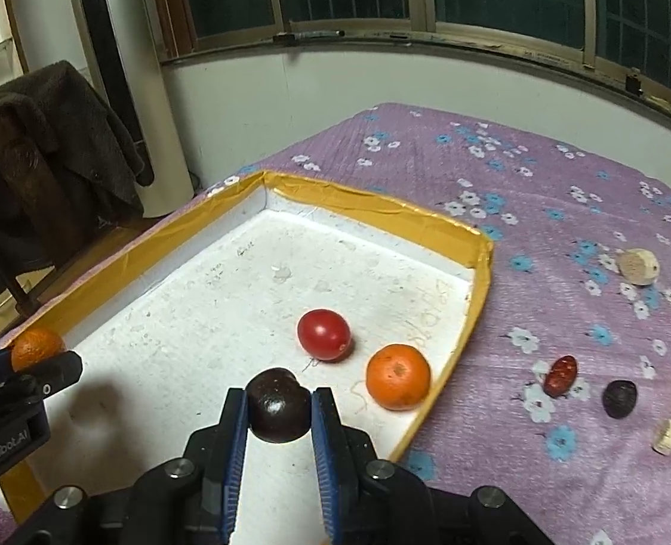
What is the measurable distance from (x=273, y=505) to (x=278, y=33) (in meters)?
1.660

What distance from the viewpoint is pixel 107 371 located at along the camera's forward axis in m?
0.200

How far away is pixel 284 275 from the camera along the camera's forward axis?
27.1 centimetres

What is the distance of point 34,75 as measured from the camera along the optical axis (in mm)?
555

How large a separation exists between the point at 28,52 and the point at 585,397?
2.037m

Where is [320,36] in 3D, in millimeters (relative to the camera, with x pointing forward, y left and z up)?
(1195, 20, 905)

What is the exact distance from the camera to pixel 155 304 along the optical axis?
0.817 feet

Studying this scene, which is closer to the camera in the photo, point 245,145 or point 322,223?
point 322,223

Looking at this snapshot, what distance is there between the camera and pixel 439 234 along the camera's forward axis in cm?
26.4

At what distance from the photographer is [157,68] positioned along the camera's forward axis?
4.727 feet

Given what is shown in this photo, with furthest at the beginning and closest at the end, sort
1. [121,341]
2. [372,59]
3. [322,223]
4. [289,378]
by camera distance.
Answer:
[372,59], [322,223], [121,341], [289,378]

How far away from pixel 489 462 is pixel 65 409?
0.826ft

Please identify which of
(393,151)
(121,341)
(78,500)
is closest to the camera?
(78,500)

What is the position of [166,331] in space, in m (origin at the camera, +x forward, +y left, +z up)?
(0.229, 0.114, -0.039)

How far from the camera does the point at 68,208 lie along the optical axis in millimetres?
741

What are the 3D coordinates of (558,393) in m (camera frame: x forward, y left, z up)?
(0.182, -0.136, -0.067)

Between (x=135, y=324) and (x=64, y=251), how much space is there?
0.756m

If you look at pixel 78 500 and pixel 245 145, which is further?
pixel 245 145

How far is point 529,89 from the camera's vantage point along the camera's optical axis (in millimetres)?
969

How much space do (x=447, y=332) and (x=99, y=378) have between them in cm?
22.8

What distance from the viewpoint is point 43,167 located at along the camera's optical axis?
2.109 ft

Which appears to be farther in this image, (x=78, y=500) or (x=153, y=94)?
(x=153, y=94)

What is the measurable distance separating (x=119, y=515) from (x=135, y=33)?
188.2 centimetres
